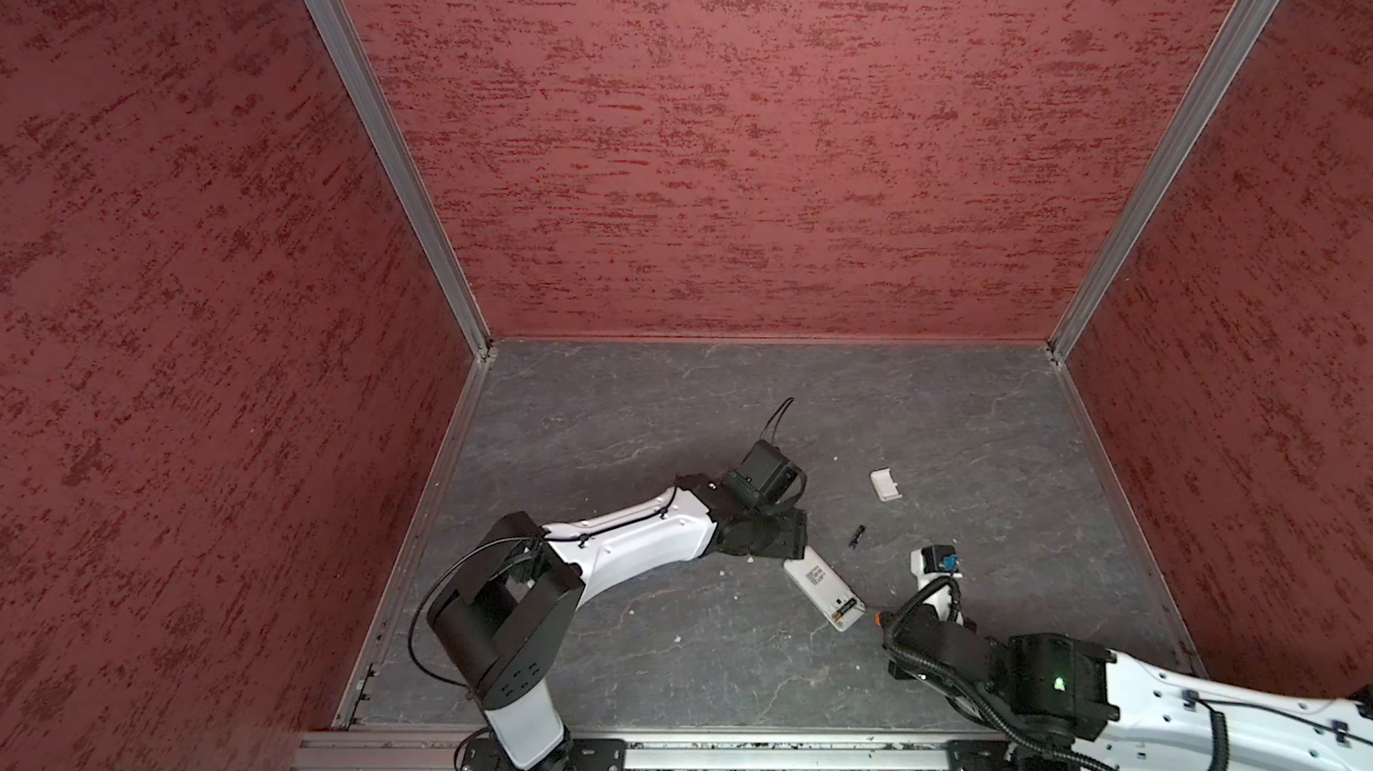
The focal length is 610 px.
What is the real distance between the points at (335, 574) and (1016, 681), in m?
0.857
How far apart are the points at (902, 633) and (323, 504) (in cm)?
75.2
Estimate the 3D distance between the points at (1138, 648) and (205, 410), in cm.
119.2
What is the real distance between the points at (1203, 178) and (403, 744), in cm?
136.8
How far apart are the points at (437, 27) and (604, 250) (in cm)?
39.9
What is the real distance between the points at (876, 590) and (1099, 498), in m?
0.427
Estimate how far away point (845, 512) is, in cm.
99.7
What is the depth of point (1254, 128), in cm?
81.2
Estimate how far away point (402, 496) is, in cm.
100.2
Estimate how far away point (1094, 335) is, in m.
1.180
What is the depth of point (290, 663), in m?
0.751
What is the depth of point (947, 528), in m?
0.980
